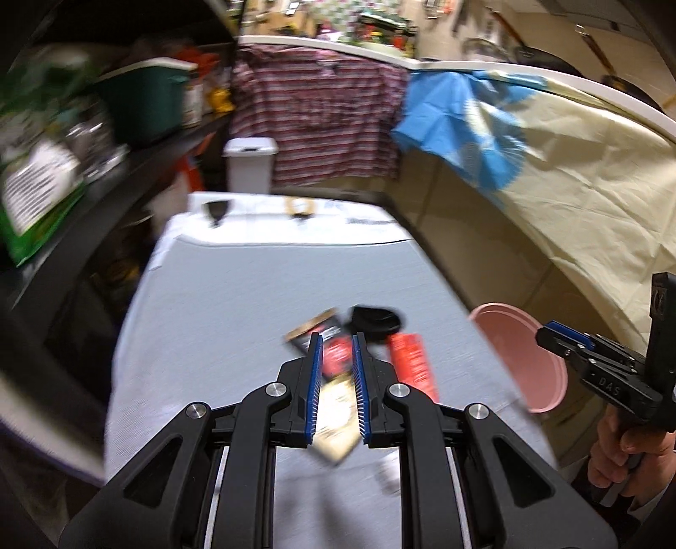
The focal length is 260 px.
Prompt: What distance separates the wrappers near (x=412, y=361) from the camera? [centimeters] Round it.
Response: From where the picture was taken, the wrappers near (x=412, y=361) is about 26 centimeters away.

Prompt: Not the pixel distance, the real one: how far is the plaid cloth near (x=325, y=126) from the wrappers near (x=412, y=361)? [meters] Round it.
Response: The real-world distance between the plaid cloth near (x=325, y=126) and the wrappers near (x=412, y=361) is approximately 1.10 meters.

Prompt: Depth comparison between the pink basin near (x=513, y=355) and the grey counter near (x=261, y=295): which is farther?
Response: Of the pink basin near (x=513, y=355) and the grey counter near (x=261, y=295), the one farther from the camera is the pink basin.

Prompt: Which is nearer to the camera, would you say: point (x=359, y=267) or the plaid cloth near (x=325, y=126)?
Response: Between the plaid cloth near (x=325, y=126) and point (x=359, y=267), the nearer to the camera turns out to be point (x=359, y=267).

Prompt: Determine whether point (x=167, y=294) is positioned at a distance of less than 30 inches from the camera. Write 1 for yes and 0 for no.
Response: 1

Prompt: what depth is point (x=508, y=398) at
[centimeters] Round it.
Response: The camera is separated from point (x=508, y=398) by 24 centimeters.

